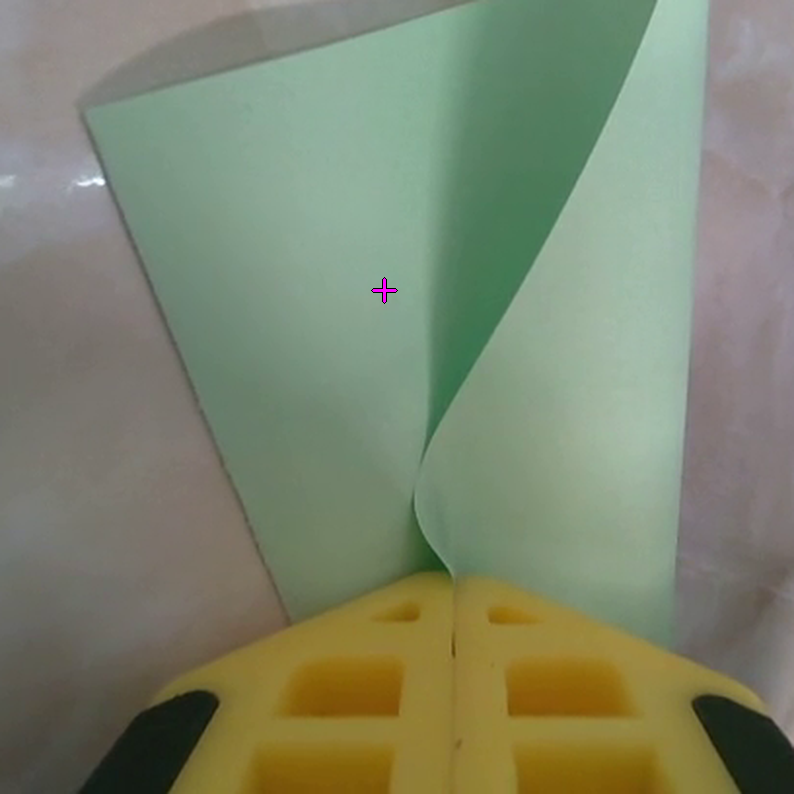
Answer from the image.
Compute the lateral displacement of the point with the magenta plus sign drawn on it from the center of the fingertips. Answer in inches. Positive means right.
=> -0.3
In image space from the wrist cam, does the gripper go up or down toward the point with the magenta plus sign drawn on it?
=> up
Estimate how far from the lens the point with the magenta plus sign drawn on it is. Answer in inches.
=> 3.1
